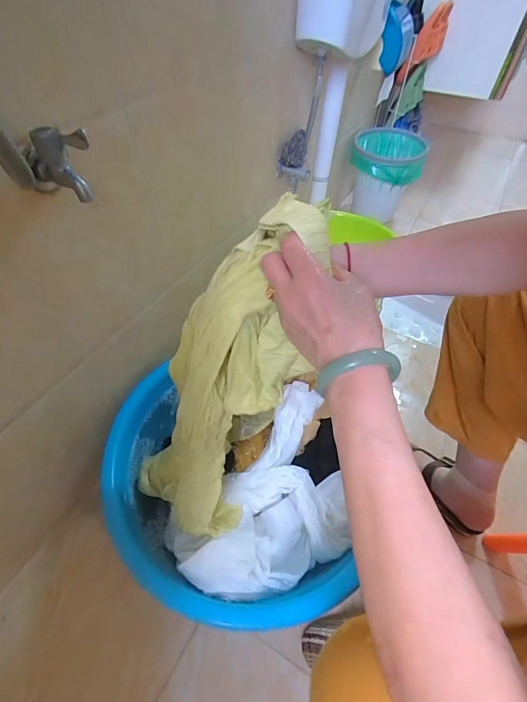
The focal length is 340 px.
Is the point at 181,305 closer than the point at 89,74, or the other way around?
the point at 89,74

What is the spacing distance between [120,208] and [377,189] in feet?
3.579

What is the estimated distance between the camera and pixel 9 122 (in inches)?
13.72

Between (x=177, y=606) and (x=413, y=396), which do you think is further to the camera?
(x=413, y=396)

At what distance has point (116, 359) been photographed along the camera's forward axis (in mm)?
614

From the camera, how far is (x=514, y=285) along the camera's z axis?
33.4 centimetres

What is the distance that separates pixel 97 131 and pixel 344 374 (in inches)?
16.68

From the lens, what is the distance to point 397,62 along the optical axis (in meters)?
1.041

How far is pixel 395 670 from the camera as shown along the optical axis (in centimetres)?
17.4

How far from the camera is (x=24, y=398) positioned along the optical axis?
1.596 ft

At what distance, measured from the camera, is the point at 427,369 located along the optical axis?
0.937 m

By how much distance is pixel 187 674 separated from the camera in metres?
0.529

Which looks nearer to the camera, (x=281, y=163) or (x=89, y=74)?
(x=89, y=74)

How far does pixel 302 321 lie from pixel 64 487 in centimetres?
60.7

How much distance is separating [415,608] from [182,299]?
0.668m

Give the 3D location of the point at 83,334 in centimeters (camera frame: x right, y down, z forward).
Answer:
(-27.8, -2.6, 53.1)

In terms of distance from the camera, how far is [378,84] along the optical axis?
3.611 feet

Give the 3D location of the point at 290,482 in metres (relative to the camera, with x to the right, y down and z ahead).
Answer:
(0.047, 0.224, 0.586)

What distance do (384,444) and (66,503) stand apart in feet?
2.161

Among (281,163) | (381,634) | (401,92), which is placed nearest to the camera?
(381,634)

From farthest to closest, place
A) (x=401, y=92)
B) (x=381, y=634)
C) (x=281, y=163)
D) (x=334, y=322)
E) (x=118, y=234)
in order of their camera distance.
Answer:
1. (x=401, y=92)
2. (x=281, y=163)
3. (x=118, y=234)
4. (x=334, y=322)
5. (x=381, y=634)

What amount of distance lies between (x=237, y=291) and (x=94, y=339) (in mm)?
320

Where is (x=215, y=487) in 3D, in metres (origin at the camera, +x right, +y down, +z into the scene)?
(-0.069, 0.196, 0.493)
